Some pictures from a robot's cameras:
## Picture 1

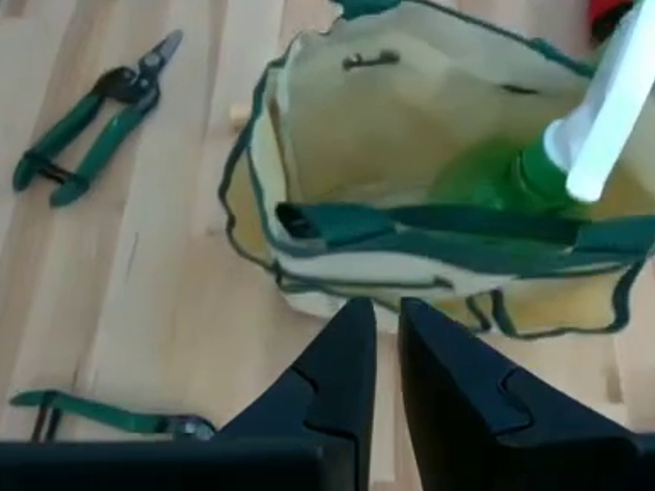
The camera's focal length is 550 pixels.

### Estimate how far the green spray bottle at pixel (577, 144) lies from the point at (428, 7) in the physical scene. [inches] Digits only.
3.4

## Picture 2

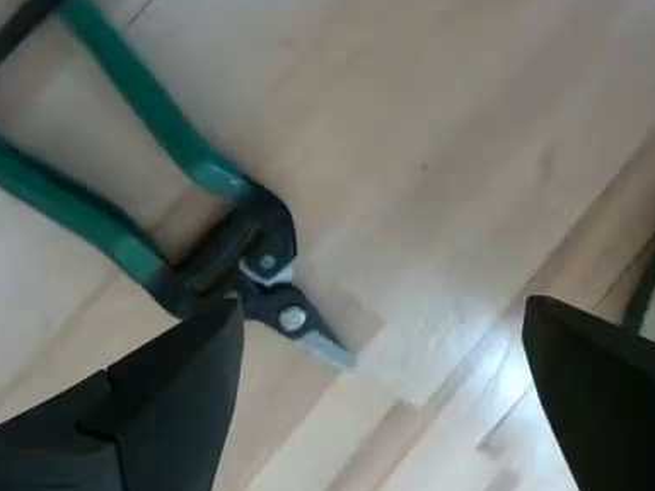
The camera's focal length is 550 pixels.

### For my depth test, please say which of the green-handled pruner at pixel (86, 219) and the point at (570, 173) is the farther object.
point at (570, 173)

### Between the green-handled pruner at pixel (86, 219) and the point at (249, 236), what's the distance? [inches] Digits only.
1.8

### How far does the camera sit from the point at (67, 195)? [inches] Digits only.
5.6

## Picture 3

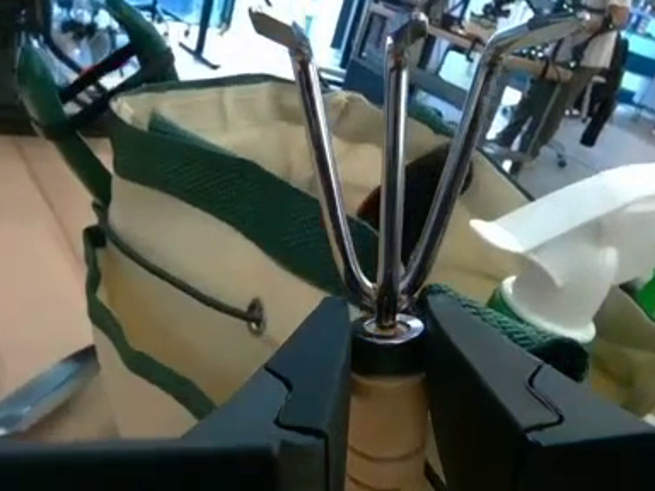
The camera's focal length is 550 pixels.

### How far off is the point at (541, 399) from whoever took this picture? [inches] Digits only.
2.6

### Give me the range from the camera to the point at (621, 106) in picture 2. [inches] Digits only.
8.5

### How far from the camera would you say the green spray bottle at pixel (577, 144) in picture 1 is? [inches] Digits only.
8.0

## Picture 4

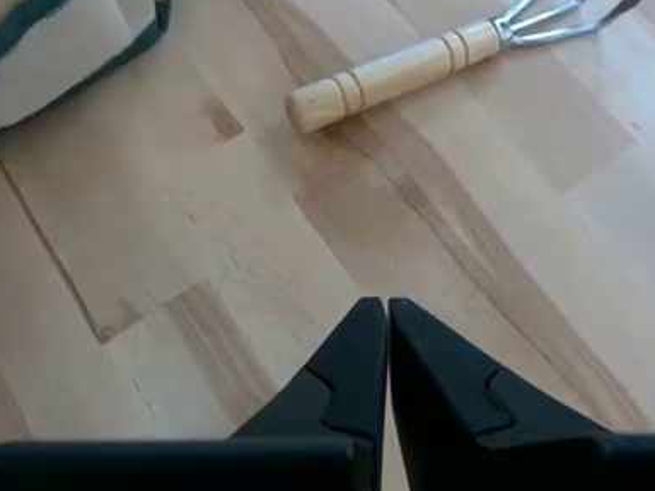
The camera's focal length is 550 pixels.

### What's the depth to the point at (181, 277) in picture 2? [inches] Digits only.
6.4

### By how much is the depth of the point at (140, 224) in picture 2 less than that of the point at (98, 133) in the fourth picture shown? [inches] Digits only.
2.4

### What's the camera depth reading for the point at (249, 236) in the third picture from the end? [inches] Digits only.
6.6

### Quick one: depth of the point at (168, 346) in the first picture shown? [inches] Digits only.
12.9

